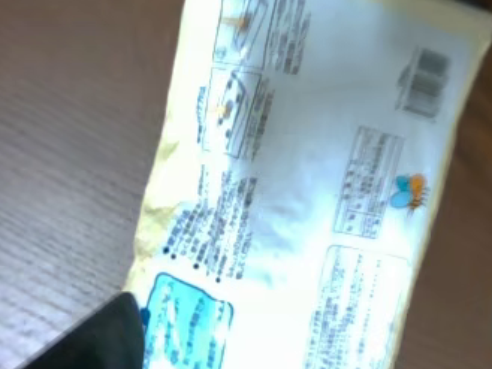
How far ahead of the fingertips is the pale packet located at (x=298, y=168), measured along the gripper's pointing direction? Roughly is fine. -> Approximately 10 cm
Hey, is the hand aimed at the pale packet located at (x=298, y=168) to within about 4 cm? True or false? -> True
